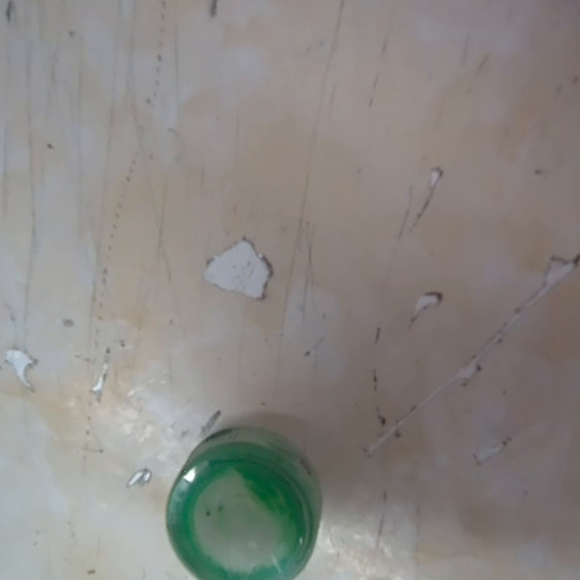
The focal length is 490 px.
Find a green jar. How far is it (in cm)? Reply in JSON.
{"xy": [244, 495], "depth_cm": 10.3}
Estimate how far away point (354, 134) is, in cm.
9.7
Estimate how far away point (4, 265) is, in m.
0.108
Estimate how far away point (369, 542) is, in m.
0.115
